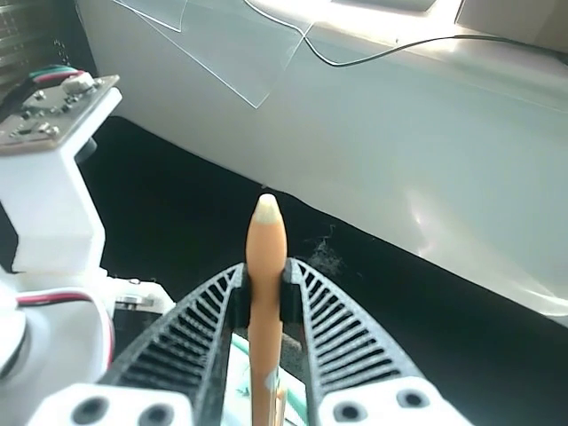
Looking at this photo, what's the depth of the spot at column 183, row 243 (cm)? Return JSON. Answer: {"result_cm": 53.6}
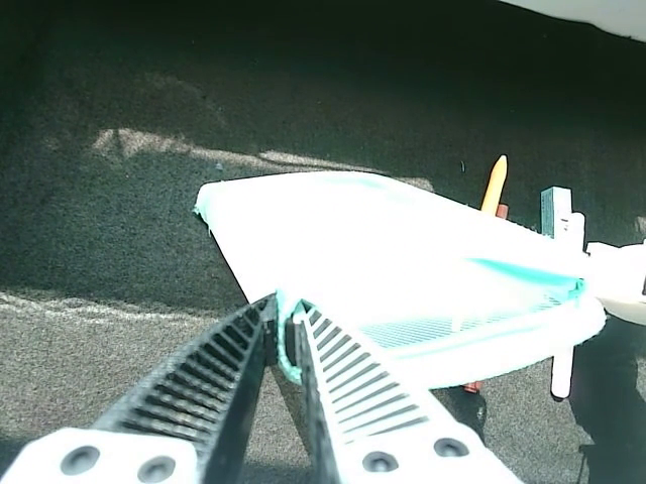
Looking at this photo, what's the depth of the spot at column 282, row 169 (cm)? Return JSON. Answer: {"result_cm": 27.8}
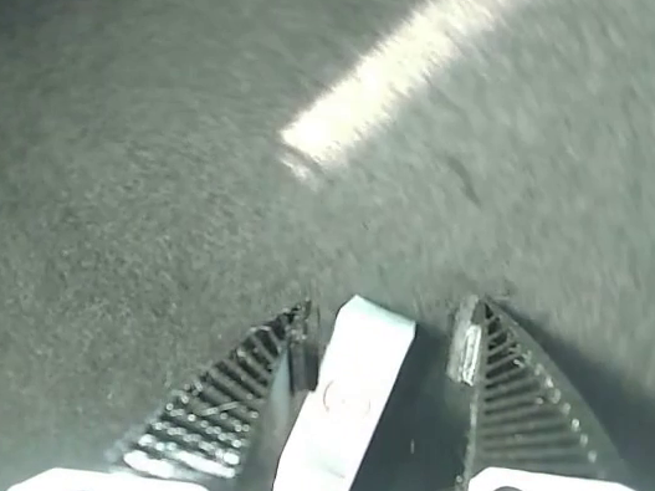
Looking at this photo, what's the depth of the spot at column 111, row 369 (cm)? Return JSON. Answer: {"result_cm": 15.8}
